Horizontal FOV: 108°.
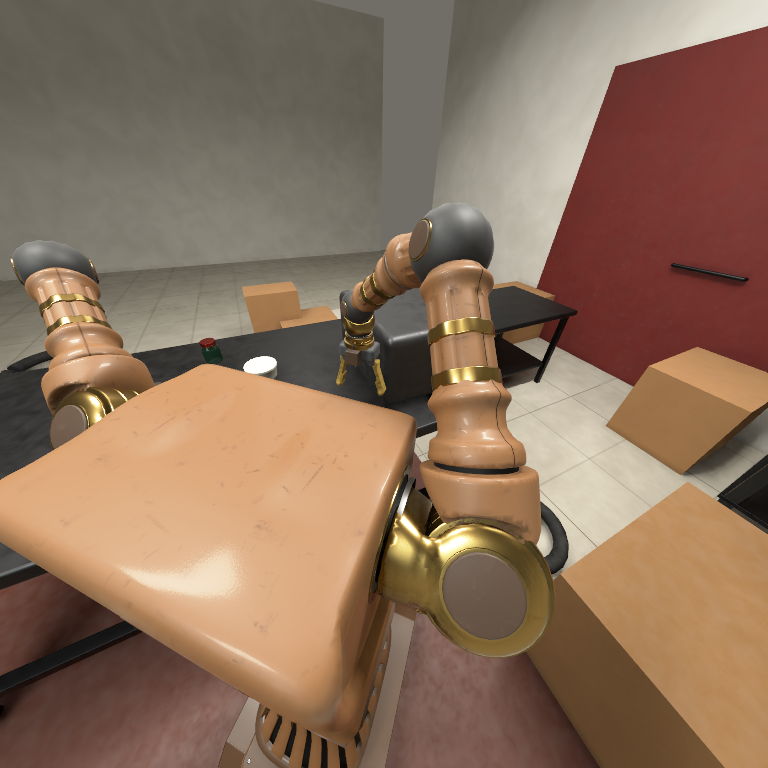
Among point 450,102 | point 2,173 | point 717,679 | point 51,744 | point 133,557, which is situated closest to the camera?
point 133,557

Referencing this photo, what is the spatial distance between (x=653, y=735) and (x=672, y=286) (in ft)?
8.79

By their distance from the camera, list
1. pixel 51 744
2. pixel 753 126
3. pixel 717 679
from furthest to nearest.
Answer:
pixel 753 126, pixel 51 744, pixel 717 679

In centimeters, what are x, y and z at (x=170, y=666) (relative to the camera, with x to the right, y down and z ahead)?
(-79.9, 105.8, 102.9)

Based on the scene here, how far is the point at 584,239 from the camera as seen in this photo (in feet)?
8.48

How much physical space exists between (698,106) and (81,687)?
436.6 cm

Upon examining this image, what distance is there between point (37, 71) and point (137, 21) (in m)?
1.44

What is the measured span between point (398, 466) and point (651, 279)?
3068mm

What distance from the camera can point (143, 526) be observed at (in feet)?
0.65

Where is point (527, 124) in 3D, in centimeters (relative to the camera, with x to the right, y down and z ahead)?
(146.4, -264.8, 280.4)

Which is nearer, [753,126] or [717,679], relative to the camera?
[717,679]

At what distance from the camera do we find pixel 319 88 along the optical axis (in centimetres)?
476.4

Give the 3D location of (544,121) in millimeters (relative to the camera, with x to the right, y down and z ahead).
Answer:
(1552, -2538, 2657)

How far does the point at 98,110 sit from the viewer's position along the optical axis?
3925mm

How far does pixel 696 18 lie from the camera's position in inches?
68.38

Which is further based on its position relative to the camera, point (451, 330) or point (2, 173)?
point (2, 173)

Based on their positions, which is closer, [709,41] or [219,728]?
[219,728]

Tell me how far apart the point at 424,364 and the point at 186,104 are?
20.492 feet

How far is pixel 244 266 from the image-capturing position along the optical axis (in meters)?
5.41

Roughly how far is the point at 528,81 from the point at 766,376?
3232mm

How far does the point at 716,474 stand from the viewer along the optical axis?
177.6 centimetres

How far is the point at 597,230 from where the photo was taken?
2.48 metres

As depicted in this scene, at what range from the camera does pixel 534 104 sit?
2.70 metres
